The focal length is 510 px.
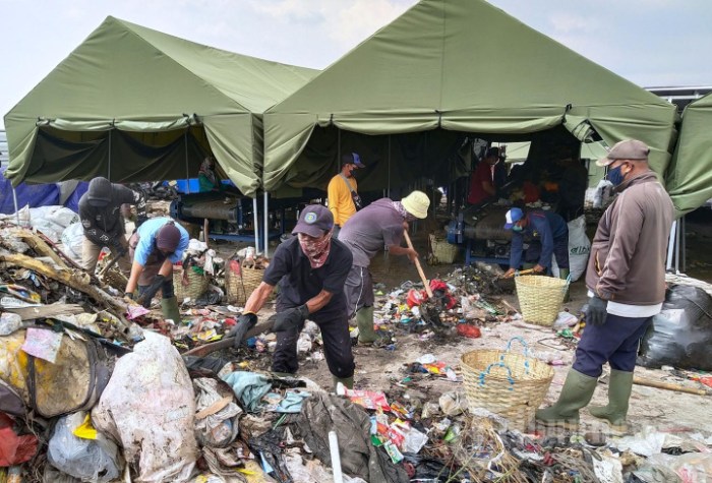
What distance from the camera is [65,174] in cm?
949

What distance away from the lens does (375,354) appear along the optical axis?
527cm

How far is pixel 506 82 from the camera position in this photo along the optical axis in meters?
6.39

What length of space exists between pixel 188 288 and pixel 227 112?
260cm

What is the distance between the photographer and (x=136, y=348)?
2.84 metres

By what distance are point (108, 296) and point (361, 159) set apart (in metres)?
6.80

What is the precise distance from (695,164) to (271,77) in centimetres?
856

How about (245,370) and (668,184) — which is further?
(668,184)

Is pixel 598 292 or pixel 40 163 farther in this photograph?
pixel 40 163

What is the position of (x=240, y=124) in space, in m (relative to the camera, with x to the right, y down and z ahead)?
(-1.64, -1.66, 7.29)

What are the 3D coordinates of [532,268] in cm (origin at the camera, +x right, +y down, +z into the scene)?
(240, 37, 699)

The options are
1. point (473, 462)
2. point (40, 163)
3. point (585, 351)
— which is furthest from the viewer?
point (40, 163)

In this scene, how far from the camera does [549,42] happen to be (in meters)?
6.24

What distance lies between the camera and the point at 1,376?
2.56 metres

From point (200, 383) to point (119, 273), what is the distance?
374cm

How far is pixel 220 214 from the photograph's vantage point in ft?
29.7

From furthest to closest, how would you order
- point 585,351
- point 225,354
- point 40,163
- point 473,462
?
point 40,163, point 225,354, point 585,351, point 473,462

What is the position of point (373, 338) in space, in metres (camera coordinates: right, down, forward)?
(0.19, 1.03, 5.50)

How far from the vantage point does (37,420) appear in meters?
2.69

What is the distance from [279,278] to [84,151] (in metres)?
7.84

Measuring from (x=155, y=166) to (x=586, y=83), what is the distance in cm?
813

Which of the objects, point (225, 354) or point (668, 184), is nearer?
point (225, 354)

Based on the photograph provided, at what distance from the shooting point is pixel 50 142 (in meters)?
9.21
